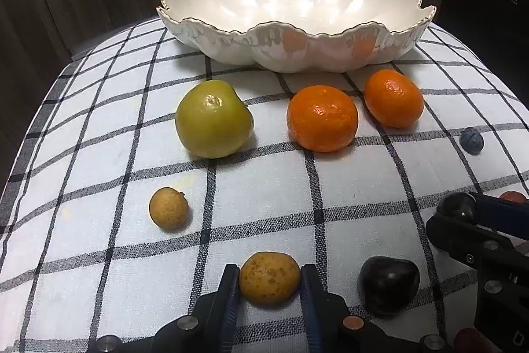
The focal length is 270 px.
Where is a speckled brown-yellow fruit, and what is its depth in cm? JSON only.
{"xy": [269, 279], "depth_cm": 10.7}
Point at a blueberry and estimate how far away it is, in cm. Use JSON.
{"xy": [472, 139], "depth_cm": 15.9}
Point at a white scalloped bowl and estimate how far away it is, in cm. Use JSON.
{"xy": [300, 16], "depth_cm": 28.5}
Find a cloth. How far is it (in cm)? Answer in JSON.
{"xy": [80, 265], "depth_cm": 13.2}
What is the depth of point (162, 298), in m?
0.12
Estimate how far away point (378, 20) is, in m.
0.25
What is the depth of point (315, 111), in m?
0.15
